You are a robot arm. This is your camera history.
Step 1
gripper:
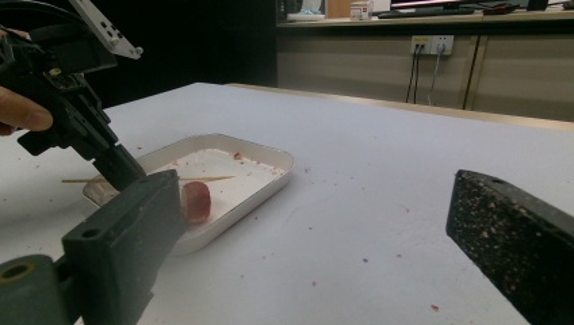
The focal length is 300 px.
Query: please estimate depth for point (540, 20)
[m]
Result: 1.08 m.
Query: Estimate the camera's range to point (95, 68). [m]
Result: 0.22 m.
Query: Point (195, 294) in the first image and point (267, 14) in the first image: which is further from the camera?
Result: Point (267, 14) in the first image.
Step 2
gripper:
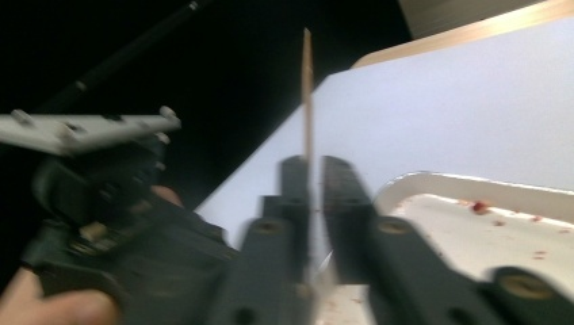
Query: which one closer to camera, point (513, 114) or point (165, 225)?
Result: Point (165, 225).
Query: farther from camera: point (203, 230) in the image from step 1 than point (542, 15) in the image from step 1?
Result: No.
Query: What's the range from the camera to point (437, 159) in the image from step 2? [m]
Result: 0.25 m.
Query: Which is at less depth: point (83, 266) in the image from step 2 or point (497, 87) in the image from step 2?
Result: Point (83, 266) in the image from step 2.
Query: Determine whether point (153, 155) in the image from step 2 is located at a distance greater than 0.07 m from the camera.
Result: Yes.
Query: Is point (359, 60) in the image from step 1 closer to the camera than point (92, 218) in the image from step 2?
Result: No.
